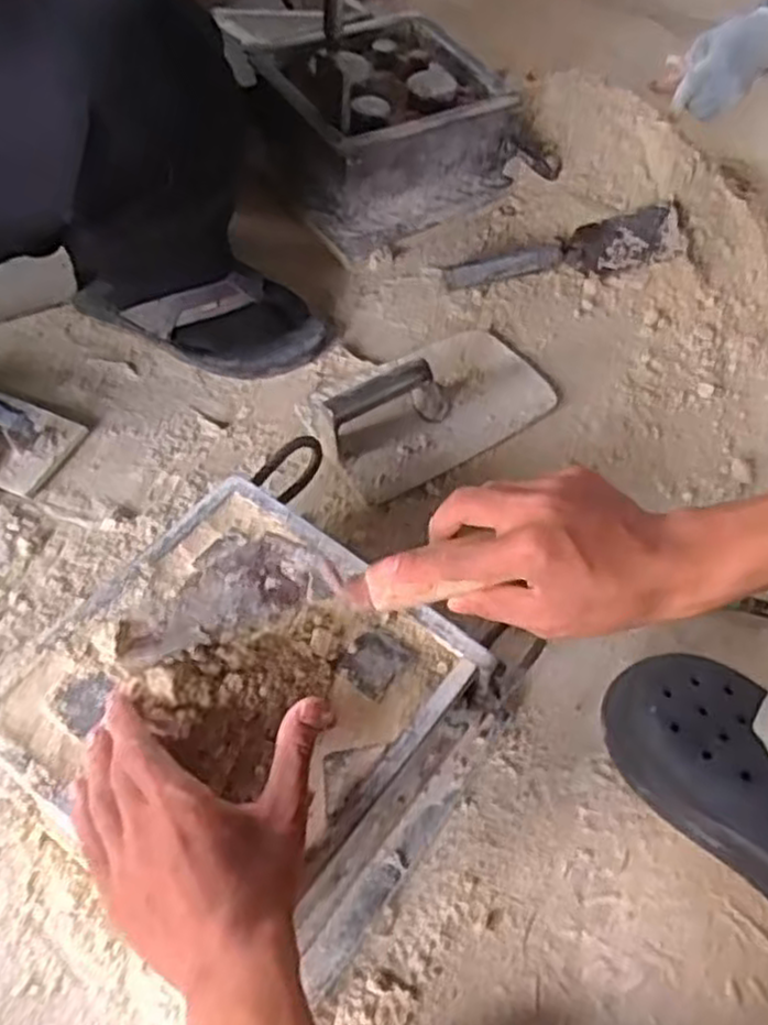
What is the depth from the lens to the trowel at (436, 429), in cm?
76.3
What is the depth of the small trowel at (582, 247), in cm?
90.3
